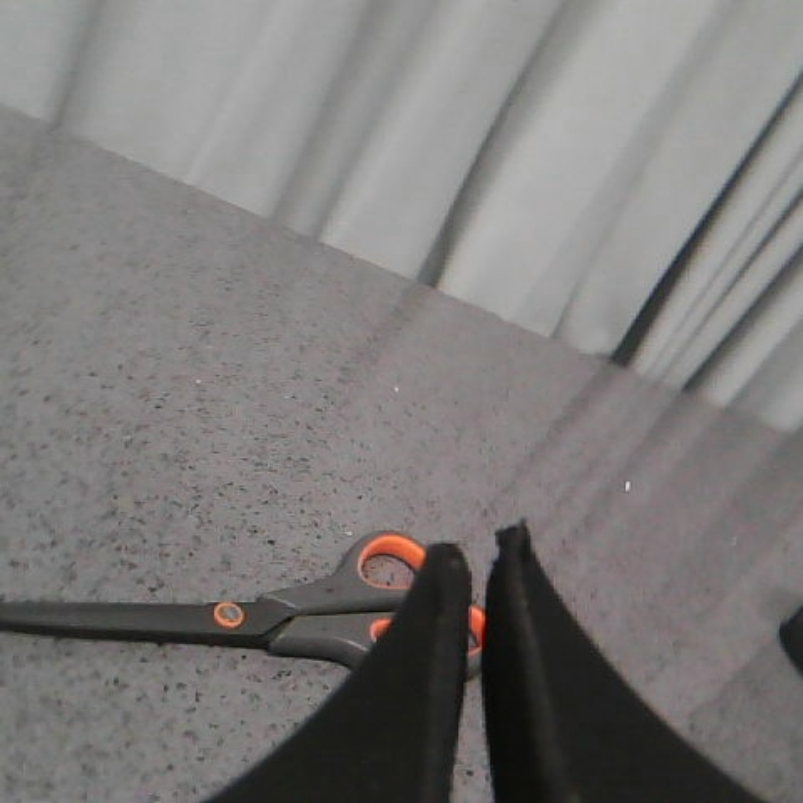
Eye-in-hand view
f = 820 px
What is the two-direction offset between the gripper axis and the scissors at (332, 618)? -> 5.4 cm to the left, 12.6 cm down
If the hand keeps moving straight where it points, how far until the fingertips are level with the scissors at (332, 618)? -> Around 16.4 cm
